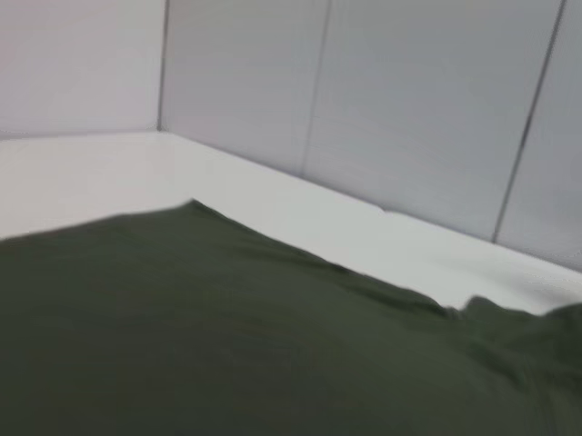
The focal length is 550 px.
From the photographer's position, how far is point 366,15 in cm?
89.0

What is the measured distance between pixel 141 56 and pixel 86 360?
80.7cm

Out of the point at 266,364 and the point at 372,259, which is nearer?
the point at 266,364

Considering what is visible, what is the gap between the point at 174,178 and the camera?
91.5 cm

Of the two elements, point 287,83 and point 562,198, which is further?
point 287,83

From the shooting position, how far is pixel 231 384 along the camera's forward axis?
0.42 meters

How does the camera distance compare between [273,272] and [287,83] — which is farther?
[287,83]

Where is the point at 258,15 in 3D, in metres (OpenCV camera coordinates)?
(-0.046, -0.369, 1.001)

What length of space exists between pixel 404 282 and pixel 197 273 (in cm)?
24.7

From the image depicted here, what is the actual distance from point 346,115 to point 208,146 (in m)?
0.33

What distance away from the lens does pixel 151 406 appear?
0.39 meters

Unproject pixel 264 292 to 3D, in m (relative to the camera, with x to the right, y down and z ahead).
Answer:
(-0.021, 0.074, 0.574)

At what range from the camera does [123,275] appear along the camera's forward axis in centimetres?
56.7

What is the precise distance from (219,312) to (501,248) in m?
0.51

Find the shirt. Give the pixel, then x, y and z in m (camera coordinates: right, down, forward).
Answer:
[228, 337], at (-0.049, 0.102, 0.483)

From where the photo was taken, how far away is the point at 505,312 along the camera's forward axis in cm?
62.2

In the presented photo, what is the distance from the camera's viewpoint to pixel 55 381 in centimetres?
40.0

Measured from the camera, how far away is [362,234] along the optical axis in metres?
0.80
